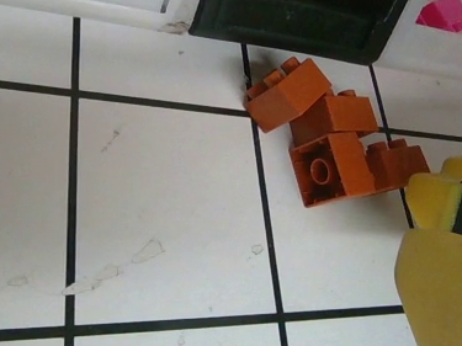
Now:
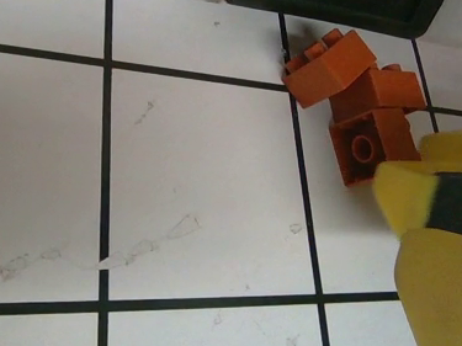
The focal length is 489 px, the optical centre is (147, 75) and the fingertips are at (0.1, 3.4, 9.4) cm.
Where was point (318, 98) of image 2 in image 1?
[278, 123]
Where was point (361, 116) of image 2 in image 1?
[318, 140]
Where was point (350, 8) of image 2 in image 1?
[306, 37]
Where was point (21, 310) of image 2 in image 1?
out of view
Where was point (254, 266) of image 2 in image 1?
[217, 287]
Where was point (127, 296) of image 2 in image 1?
[93, 320]
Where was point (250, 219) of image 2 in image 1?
[213, 242]
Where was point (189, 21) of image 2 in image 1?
[153, 52]
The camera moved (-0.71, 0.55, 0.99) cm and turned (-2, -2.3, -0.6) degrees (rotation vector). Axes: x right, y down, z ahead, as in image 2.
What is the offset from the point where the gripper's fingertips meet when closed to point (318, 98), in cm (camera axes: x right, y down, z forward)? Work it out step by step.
Same point in image 1: (278, 123)
Lens distortion: small
Corrected for the turn = (278, 123) rotated by (2, 2.3, 0.6) degrees = (298, 108)
Disparity in x = 298 - 318 = -20 px
Pixels from centre = 298 - 147 = 151 px
Depth = (focal length * move right - pixels from centre * move ahead) / disparity = (489 * (-0.71) - 151 * 0.99) / (-20) = (-347.19 - 149.49) / (-20) = -496.68 / (-20) = 24.8 cm
Right of the camera = (x - centre x) * depth / focal length = (318 - 147) * 24.8 / 489 = 8.7 cm
Down from the camera = (y - centre y) * depth / focal length = (98 - 75) * 24.8 / 489 = 1.2 cm
From the fingertips = (right, down, depth) - fingertips = (8.7, 1.2, 24.8) - (0.1, 3.4, 9.4) = (8.6, -2.2, 15.4) cm
Between the fingers? no
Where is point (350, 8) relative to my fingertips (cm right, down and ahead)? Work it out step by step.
Same point in image 1: (306, 37)
Lens distortion: small
Corrected for the turn = (306, 37) rotated by (2, 2.3, 0.6) degrees = (329, 21)
Disparity in x = 329 - 350 = -21 px
Pixels from centre = 329 - 147 = 182 px
Depth = (focal length * move right - pixels from centre * move ahead) / disparity = (489 * (-0.71) - 182 * 0.99) / (-21) = (-347.19 - 180.18) / (-21) = -527.37 / (-21) = 25.1 cm
Right of the camera = (x - centre x) * depth / focal length = (350 - 147) * 25.1 / 489 = 10.4 cm
Down from the camera = (y - centre y) * depth / focal length = (8 - 75) * 25.1 / 489 = -3.4 cm
From the fingertips = (right, down, depth) - fingertips = (10.4, -3.4, 25.1) - (0.1, 3.4, 9.4) = (10.3, -6.8, 15.7) cm
Between the fingers? no
